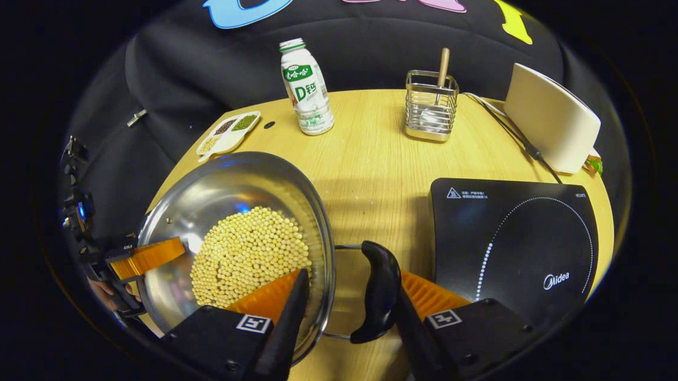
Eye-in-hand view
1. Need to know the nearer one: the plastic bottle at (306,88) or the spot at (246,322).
Between the spot at (246,322) and the plastic bottle at (306,88), the nearer to the camera turns out to be the spot at (246,322).
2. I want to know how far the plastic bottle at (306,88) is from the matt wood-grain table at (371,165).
The direct distance between the plastic bottle at (306,88) and the matt wood-grain table at (371,165) works out to 0.174 m.
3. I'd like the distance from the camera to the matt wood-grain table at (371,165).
The picture puts the matt wood-grain table at (371,165) at a depth of 0.269 m.
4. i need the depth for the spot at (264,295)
Relative to the camera, the spot at (264,295) sits at a depth of 0.097 m.
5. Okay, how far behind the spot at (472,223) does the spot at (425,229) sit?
The camera's distance to the spot at (425,229) is greater than its distance to the spot at (472,223) by 0.057 m.
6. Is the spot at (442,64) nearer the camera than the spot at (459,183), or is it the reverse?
Of the spot at (459,183) and the spot at (442,64), the one nearer the lens is the spot at (459,183).
